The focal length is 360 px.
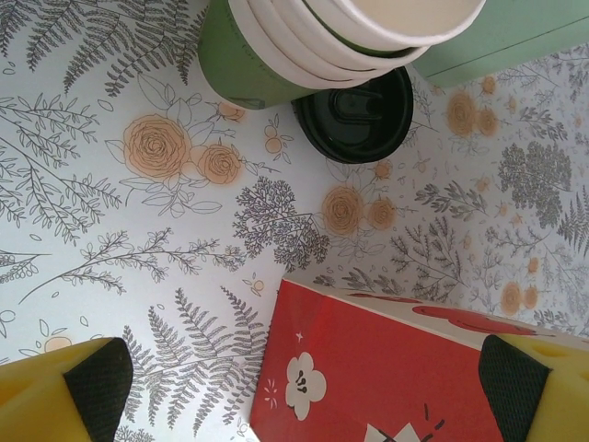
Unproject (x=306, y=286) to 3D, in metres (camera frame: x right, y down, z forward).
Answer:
(0.006, 0.044, 0.240)

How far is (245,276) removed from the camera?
0.256 metres

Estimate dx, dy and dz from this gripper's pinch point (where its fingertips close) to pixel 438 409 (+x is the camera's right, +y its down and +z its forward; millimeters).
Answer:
(54, 40, 47)

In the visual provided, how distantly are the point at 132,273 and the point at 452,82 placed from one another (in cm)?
31.3

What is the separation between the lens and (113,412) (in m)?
0.087

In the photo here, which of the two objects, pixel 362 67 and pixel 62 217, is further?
pixel 62 217

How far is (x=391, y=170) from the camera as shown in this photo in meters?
0.317

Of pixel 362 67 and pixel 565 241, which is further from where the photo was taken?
pixel 565 241

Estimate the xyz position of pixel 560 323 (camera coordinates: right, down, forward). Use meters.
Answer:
(0.346, 0.135, 0.468)

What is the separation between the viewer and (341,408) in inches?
7.18

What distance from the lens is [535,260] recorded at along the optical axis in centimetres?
43.3

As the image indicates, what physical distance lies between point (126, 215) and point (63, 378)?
0.162 m

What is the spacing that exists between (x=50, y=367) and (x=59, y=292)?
0.155 metres

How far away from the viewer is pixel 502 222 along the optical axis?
1.308 ft

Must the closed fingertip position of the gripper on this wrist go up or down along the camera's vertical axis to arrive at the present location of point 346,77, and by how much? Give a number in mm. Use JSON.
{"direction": "up", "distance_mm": 94}

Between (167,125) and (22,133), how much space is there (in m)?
0.076

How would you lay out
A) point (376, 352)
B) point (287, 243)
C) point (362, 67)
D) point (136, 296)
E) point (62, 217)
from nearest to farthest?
point (362, 67)
point (376, 352)
point (62, 217)
point (136, 296)
point (287, 243)

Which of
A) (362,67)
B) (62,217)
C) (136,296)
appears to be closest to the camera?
(362,67)

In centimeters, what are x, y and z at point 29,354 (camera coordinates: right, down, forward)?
(-14.9, 7.4, 19.7)

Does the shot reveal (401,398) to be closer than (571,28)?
Yes

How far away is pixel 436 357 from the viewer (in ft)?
0.482

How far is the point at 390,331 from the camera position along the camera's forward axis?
0.169 metres

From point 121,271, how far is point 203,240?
53 mm

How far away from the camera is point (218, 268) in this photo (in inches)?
9.72

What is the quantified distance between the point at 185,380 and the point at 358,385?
12.5 centimetres

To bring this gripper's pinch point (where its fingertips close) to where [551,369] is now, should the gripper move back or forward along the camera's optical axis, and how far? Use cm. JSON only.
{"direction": "back", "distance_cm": 2.4}

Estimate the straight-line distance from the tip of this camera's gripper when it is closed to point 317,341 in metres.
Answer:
0.124
